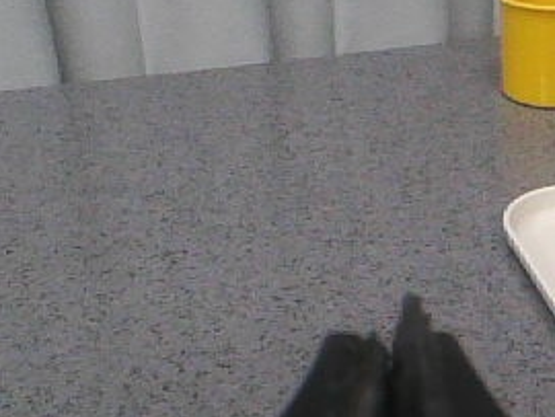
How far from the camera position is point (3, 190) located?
0.593m

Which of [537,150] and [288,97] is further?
[288,97]

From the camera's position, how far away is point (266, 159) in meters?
0.597

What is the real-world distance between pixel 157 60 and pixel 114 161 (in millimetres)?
139

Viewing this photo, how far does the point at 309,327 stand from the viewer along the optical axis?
441 mm

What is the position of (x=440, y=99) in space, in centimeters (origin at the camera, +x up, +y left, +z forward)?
(7.1, -10.7, 65.2)

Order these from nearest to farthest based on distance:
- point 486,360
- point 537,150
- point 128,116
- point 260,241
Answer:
point 486,360 → point 260,241 → point 537,150 → point 128,116

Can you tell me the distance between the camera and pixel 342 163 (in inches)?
22.92

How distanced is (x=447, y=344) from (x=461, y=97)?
1.819 feet

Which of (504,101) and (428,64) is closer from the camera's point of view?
(504,101)

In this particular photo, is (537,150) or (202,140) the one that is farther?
(202,140)

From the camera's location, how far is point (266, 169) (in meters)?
0.583

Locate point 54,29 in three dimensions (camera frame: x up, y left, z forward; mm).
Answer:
(125, 154, 724)

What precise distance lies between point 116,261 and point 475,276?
17.6cm

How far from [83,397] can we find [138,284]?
0.082 m

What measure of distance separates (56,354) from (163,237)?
100 mm

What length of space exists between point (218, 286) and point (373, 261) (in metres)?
0.074

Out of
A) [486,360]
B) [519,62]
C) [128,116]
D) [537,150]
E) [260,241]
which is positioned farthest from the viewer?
[128,116]

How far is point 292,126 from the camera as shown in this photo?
0.637 meters

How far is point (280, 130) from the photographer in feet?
2.073

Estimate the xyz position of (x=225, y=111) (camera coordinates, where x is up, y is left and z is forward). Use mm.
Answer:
(63, 34, 667)

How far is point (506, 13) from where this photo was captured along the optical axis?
615 millimetres

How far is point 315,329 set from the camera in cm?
43.9
